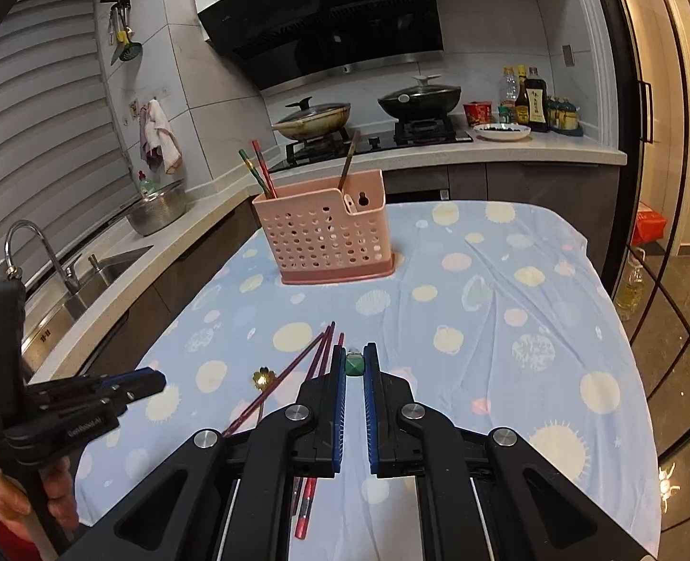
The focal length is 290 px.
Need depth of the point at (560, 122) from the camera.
It's 79.2 cm away.
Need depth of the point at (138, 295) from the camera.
It's 55.7 cm away.
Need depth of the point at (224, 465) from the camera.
It's 6.4 cm away.
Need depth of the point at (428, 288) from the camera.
It's 38.9 cm away.
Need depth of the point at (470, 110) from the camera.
It's 100.7 cm away.
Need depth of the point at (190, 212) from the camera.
It's 90.0 cm away.
